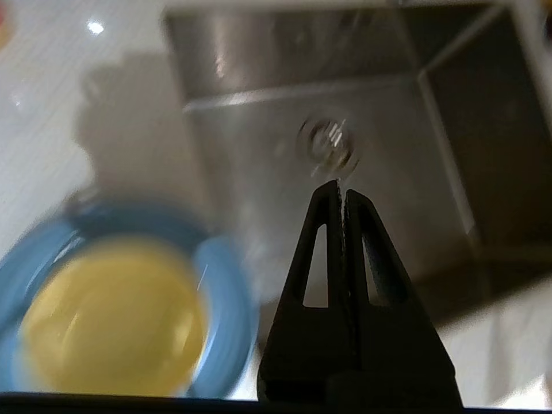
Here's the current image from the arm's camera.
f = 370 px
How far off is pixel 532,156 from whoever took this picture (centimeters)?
53.6
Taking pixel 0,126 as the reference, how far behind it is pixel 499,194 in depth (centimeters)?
30.1
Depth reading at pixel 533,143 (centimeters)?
53.2
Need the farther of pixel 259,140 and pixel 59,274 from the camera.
pixel 259,140
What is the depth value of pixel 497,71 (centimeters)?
56.4
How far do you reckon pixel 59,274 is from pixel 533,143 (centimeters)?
61.4
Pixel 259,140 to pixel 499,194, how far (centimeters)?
41.2
